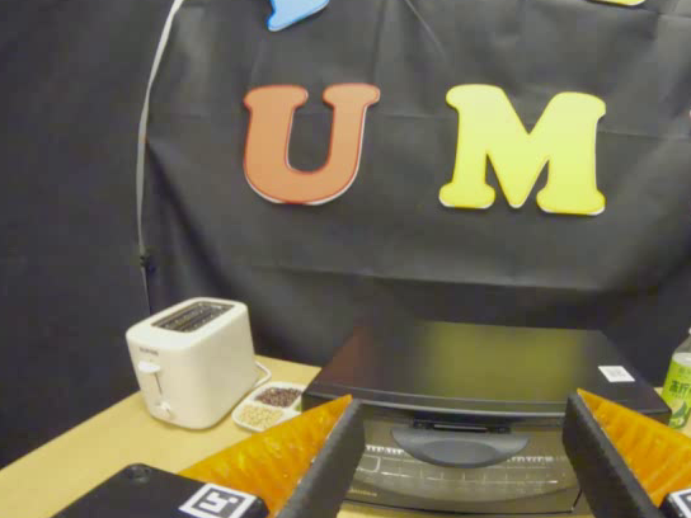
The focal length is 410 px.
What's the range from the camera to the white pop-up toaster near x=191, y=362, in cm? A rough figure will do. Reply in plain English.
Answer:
From the viewpoint of this photo, the white pop-up toaster near x=191, y=362 is 51 centimetres away.
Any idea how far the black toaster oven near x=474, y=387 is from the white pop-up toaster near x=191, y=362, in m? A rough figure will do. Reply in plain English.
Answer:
Taking depth into account, the black toaster oven near x=474, y=387 and the white pop-up toaster near x=191, y=362 are 0.37 metres apart.
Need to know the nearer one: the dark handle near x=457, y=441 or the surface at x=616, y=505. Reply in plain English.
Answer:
In the depth comparison of the dark handle near x=457, y=441 and the surface at x=616, y=505, the closer one is the surface at x=616, y=505.
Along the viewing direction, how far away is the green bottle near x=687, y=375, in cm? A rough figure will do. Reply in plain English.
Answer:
Along the camera's viewing axis, the green bottle near x=687, y=375 is 38 centimetres out.
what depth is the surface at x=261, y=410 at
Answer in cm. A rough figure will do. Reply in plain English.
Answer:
In camera coordinates, the surface at x=261, y=410 has a depth of 57 centimetres.
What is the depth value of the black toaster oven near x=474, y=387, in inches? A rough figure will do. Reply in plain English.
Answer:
Looking through the camera, the black toaster oven near x=474, y=387 is about 13 inches away.
